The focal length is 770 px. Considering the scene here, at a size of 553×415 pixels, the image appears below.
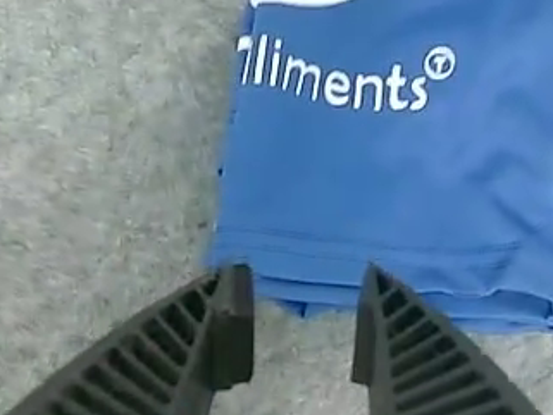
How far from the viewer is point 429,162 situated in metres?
0.315

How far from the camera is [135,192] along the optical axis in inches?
12.63

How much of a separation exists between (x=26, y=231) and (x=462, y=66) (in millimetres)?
189

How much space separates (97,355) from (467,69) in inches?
9.70

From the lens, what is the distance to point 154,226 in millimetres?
321

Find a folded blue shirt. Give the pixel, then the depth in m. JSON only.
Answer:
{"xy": [428, 128], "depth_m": 0.316}

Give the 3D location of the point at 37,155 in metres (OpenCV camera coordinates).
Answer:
(-0.097, -0.021, 0.317)

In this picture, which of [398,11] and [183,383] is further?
[398,11]

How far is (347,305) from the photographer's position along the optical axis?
30.0 centimetres

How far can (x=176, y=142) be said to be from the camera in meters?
0.324

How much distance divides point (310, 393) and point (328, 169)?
0.092 m

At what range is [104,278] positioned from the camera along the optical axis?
317 mm

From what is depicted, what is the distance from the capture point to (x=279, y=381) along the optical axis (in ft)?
1.048

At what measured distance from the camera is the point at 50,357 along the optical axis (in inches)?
12.26

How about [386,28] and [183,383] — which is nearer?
[183,383]

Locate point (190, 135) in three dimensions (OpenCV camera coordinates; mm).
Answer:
(-36, -30, 325)
